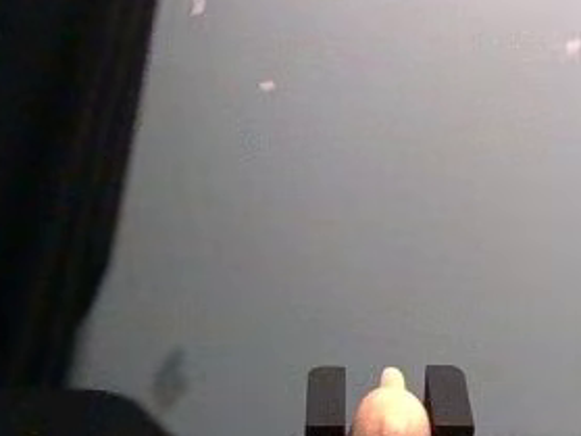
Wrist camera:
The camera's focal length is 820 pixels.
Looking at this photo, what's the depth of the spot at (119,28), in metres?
Around 1.000 m.

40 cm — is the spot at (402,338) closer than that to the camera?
No.

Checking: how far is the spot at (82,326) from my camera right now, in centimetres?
Around 106.3 cm.

